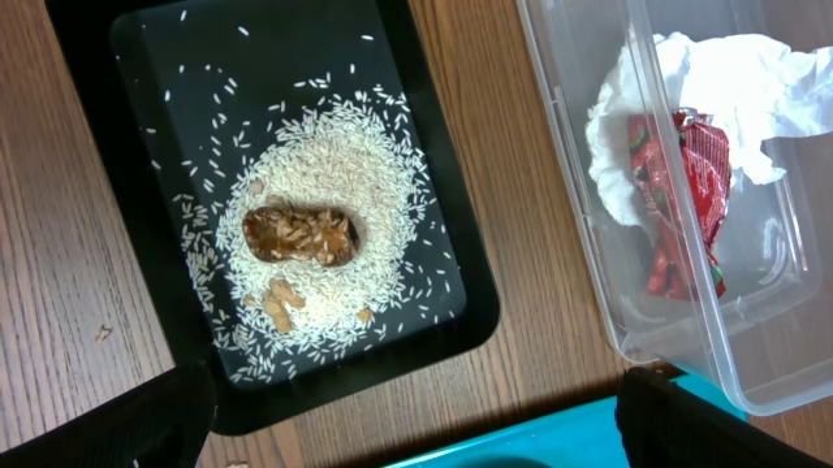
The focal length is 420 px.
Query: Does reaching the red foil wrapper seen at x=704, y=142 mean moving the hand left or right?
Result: Right
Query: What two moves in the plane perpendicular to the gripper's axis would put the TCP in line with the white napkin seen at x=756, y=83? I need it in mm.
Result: Right by 241 millimeters; up by 38 millimeters
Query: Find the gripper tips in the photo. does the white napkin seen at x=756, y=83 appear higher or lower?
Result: Higher
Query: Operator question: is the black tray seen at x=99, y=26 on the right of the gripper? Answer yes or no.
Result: No
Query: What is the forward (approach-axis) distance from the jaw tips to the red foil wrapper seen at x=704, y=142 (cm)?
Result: 18.9 centimeters
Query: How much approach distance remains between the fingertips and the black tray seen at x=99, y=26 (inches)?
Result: 8.2 inches
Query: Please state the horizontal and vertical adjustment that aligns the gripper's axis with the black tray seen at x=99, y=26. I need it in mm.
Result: Left by 189 millimeters; up by 74 millimeters
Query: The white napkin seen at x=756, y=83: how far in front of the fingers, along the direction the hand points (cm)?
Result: 24.4 centimeters
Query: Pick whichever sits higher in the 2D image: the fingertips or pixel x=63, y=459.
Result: The fingertips
